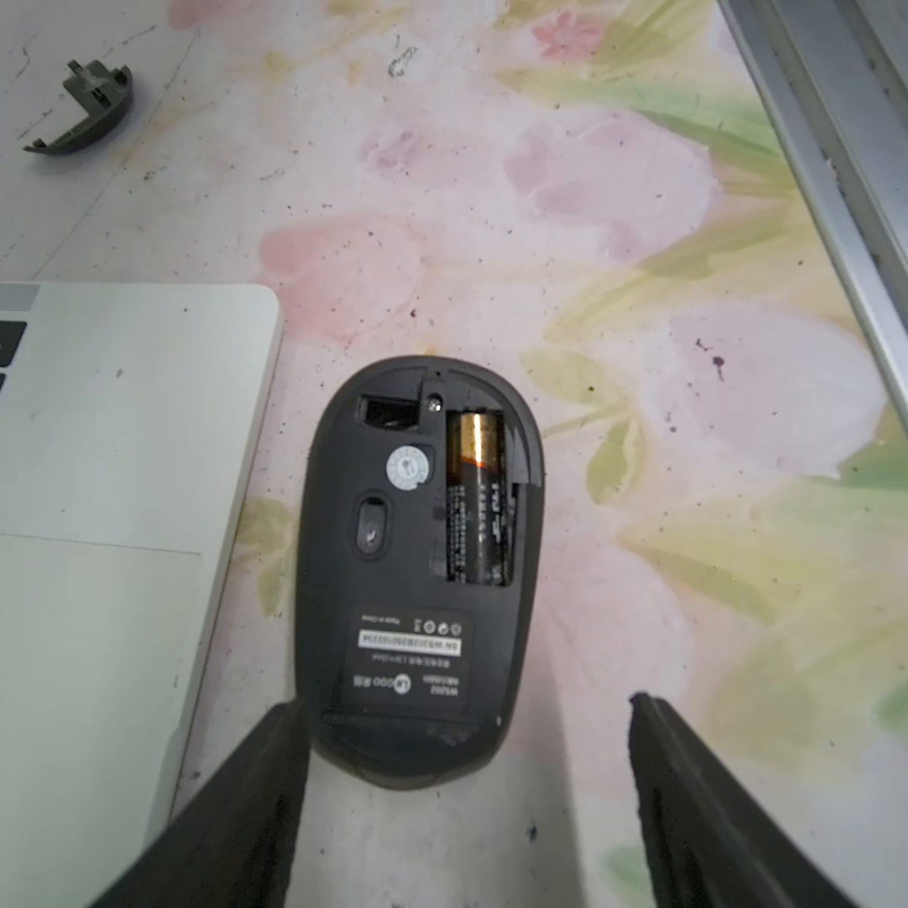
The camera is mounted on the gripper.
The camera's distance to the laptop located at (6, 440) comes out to 164 millimetres.
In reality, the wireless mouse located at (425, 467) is 56 millimetres wide.
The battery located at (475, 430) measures 14 millimetres across.
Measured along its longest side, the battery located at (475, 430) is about 40 millimetres.
